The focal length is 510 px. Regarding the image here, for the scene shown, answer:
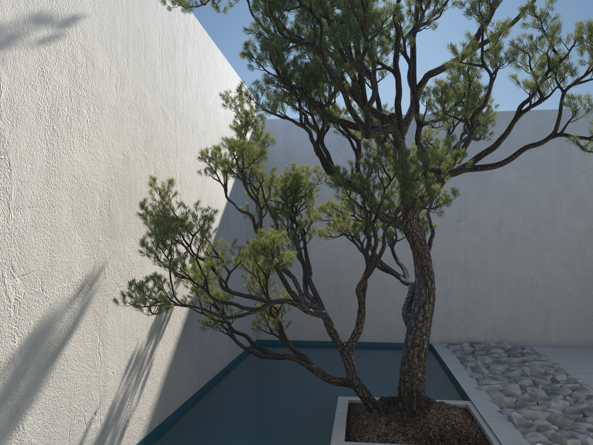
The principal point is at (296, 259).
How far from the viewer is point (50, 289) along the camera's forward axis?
2195mm

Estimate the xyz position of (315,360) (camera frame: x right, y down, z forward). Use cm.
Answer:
(20, 108, 550)

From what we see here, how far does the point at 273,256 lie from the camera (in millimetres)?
2899

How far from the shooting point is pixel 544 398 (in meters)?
3.84

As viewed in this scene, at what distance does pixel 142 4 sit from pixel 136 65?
416 millimetres

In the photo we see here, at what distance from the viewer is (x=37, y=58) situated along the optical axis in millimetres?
2112

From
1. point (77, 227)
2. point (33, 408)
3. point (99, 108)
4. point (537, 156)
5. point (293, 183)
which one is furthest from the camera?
point (537, 156)

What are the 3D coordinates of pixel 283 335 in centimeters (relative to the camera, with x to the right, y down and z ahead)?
(-9, 54, 363)

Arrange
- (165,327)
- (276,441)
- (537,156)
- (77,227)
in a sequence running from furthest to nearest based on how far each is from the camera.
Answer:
(537,156) > (165,327) > (276,441) > (77,227)

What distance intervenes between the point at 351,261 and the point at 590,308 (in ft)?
9.22

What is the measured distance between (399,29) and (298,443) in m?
2.42

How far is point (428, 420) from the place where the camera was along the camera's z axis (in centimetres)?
321

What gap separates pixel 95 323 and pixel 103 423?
1.76ft

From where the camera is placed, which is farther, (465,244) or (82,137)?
(465,244)

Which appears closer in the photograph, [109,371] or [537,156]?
[109,371]

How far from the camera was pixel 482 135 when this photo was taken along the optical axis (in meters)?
3.96

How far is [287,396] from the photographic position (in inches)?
164

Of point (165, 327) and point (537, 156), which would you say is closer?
point (165, 327)

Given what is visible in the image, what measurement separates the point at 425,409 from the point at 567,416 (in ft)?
3.31

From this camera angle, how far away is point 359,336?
330 centimetres

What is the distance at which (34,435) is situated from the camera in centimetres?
209

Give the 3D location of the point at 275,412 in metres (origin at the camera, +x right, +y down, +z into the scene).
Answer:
(-0.16, 1.12, 3.77)

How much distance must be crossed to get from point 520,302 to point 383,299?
5.26 ft
